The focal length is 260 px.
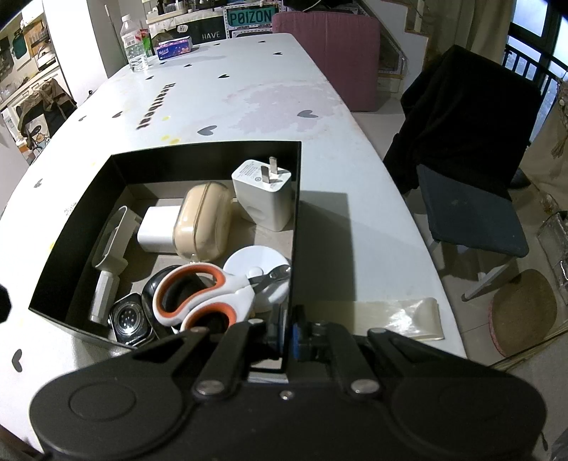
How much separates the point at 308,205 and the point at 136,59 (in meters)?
0.84

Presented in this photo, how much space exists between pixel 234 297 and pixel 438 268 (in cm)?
109.2

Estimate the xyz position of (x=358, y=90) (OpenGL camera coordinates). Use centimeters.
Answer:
(48.7, 110.2, -159.6)

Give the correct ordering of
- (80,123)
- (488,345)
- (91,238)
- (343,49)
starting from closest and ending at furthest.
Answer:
1. (91,238)
2. (80,123)
3. (488,345)
4. (343,49)

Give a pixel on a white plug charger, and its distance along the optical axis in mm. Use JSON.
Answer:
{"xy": [264, 193], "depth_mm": 198}

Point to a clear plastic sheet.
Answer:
(394, 317)

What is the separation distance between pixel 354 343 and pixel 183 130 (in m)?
0.39

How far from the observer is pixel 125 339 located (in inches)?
6.42

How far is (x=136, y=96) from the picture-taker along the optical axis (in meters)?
0.47

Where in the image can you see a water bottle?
(134,42)

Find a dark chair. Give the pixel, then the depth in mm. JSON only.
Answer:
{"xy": [468, 152], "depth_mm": 707}

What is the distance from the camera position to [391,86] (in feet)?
5.84

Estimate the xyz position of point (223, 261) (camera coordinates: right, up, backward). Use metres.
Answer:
(-0.055, -0.013, -0.217)

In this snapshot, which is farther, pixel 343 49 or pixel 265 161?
pixel 343 49

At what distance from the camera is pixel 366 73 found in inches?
58.73

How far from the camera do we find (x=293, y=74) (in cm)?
46.4

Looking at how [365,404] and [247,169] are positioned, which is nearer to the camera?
[365,404]

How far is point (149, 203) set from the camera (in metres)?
0.26

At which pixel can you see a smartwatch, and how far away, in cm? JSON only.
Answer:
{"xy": [128, 321], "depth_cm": 17.2}

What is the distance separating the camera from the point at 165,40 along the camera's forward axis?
133.9 cm

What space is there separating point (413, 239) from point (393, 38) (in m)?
2.07

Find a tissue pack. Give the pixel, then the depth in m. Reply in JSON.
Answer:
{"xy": [174, 47], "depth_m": 0.634}

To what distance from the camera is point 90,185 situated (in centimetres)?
18.8
